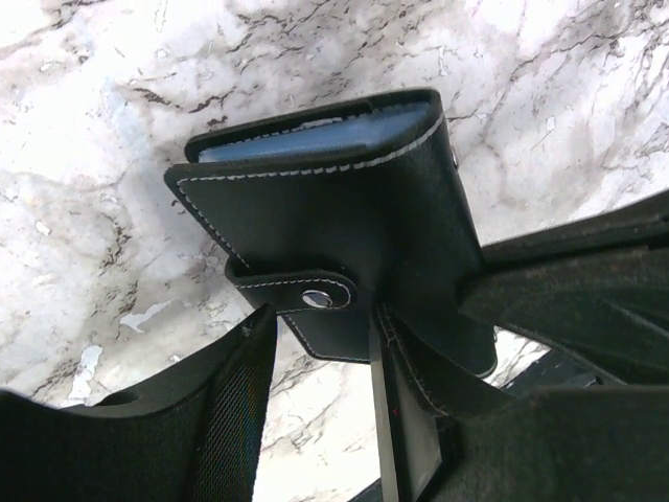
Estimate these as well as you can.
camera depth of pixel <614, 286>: 10.5 cm
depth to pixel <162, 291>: 16.6 cm
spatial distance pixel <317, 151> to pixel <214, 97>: 6.5 cm
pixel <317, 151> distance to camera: 10.3 cm
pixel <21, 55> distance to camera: 12.3 cm
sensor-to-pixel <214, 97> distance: 15.0 cm
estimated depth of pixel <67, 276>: 14.9 cm
